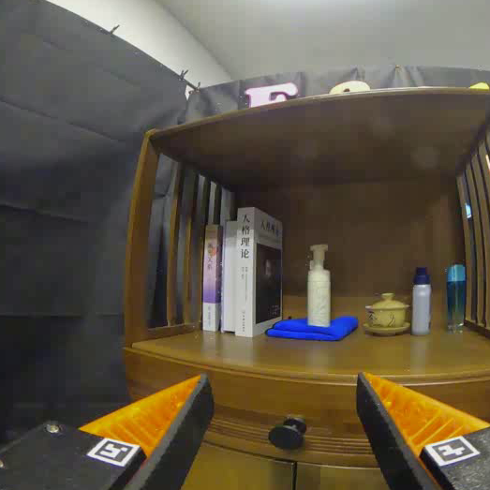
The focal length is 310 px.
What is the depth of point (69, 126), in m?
0.826
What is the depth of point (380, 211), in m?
0.661
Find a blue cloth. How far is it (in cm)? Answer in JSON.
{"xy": [294, 327], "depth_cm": 53.7}
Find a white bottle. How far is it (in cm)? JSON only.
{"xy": [319, 275], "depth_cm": 57.9}
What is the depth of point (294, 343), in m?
0.488
